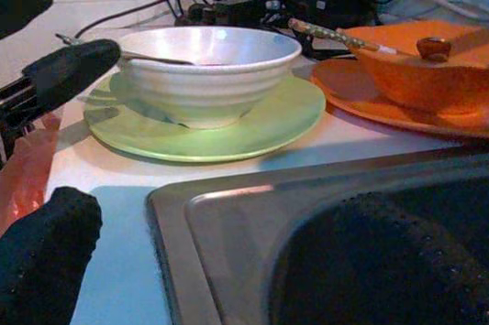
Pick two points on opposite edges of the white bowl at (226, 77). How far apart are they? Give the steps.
True span ≈ 11.8 cm
Opposite edges: (124, 77), (282, 77)
Span in the image = 282 - 124 = 158 px
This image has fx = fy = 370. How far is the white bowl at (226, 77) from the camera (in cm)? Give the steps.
Depth = focal length * true span / span in the image = 370 * 11.8 / 158 = 27.6 cm
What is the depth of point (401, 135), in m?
0.311
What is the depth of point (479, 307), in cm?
6.0
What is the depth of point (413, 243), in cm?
7.7
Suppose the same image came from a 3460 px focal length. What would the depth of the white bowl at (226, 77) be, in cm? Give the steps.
Depth = focal length * true span / span in the image = 3460 * 11.8 / 158 = 258.4 cm
